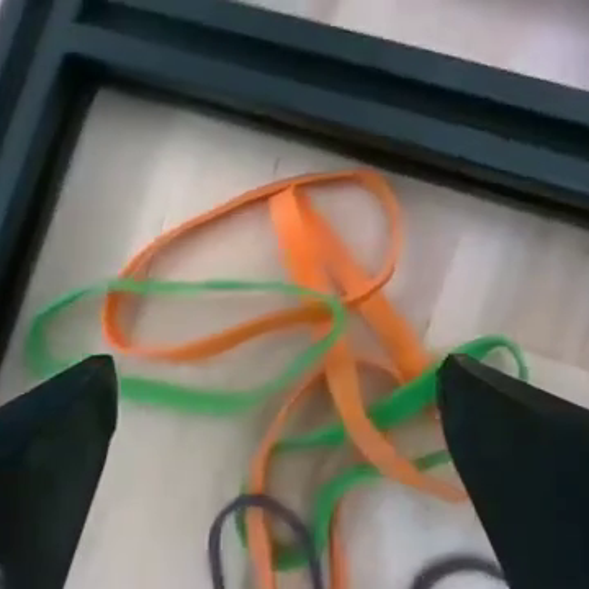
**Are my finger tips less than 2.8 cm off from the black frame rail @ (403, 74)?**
no

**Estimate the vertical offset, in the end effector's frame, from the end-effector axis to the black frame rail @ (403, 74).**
up by 5.9 cm

